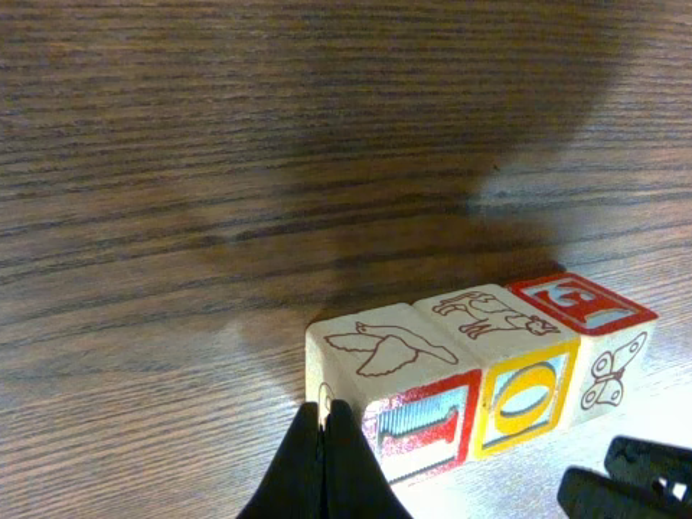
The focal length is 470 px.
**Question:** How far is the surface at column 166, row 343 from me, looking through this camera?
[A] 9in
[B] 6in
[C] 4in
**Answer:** [C] 4in

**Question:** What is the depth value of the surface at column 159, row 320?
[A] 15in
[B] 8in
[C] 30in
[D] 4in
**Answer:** [D] 4in

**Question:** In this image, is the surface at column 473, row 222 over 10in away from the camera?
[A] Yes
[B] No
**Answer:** [B] No

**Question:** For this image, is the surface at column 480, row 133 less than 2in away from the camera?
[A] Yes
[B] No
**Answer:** [B] No

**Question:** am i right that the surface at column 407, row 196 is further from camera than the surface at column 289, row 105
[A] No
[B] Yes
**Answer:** [B] Yes

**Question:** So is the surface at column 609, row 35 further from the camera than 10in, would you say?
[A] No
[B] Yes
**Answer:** [A] No

